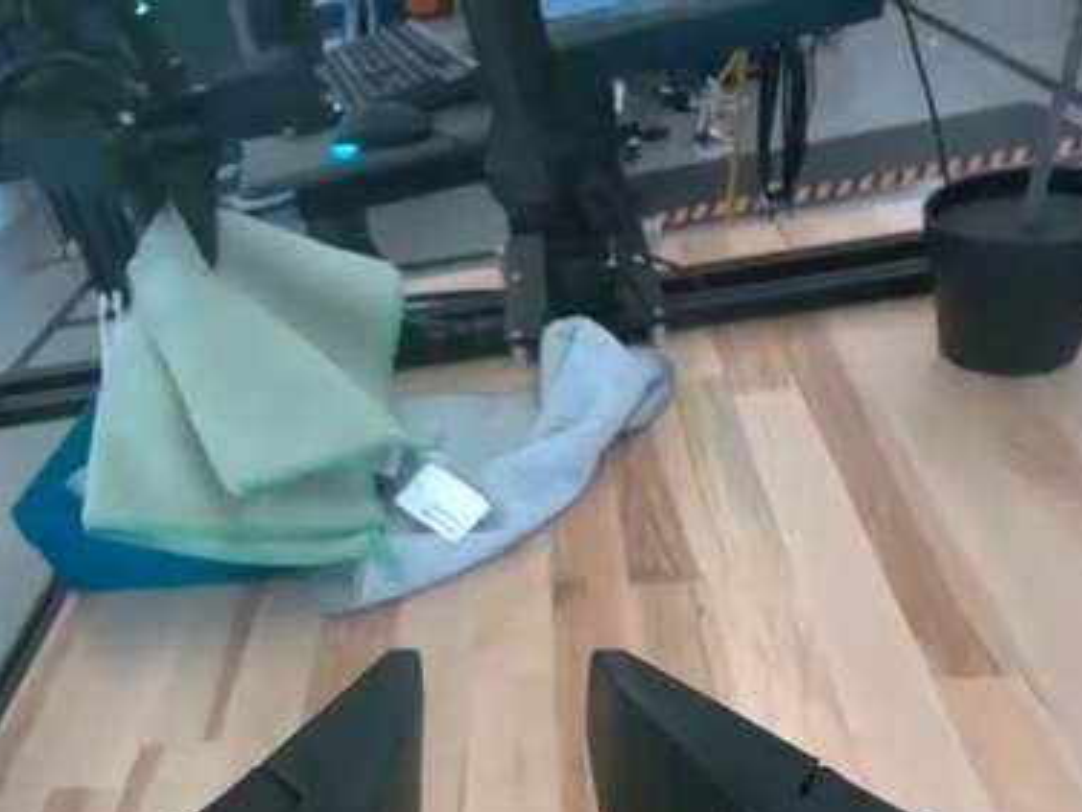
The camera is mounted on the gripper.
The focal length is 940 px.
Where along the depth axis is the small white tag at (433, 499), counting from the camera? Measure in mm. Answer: Approximately 567 millimeters.
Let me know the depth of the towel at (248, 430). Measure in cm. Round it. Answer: Approximately 51 centimeters.
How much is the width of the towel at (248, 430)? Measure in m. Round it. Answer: Approximately 0.17 meters.
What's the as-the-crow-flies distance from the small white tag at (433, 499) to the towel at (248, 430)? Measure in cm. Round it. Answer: Approximately 12 centimeters.
